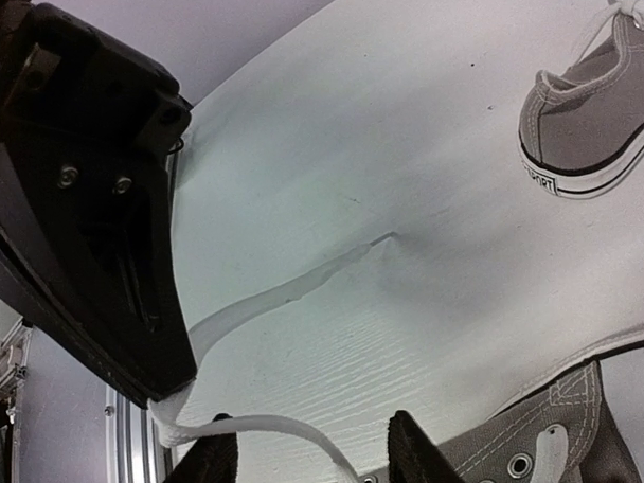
Depth-wise, the spot at (x=321, y=204) or the spot at (x=615, y=110): which comes first? Tell me briefly.
Answer:
The spot at (x=615, y=110) is in front.
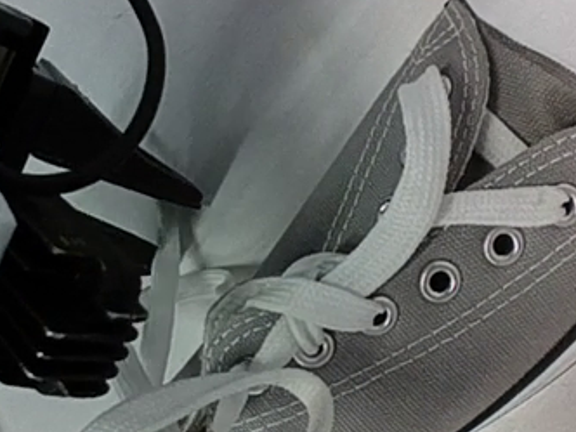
Depth-wise, the spot at (x=198, y=127) or the spot at (x=531, y=70): which comes first? Tell me briefly.
Answer:
The spot at (x=531, y=70) is in front.
